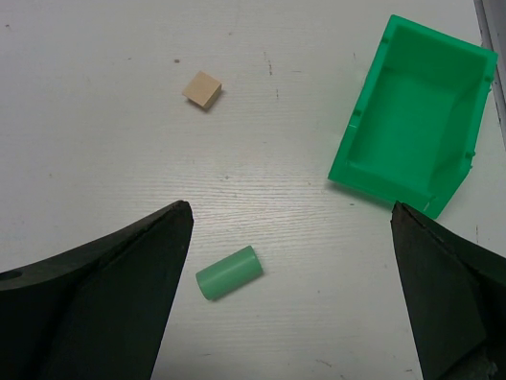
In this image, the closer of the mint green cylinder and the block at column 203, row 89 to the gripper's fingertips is the mint green cylinder.
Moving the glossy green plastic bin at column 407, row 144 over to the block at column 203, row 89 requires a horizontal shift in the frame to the left.
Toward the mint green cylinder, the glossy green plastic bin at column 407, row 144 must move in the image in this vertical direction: down.
